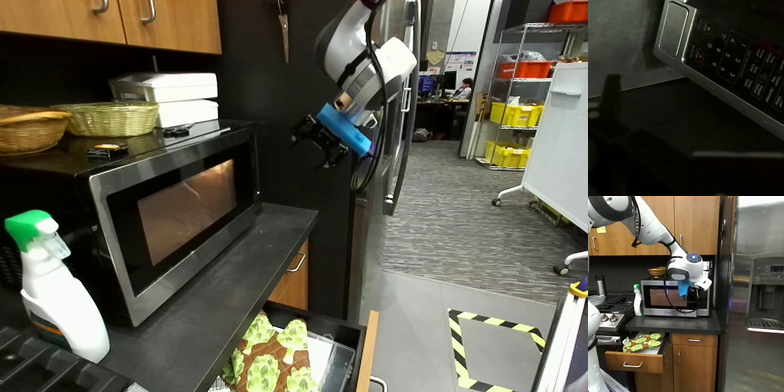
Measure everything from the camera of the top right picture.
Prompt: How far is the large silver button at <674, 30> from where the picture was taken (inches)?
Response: around 15.4 in

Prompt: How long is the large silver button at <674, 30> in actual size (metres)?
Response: around 0.066 m

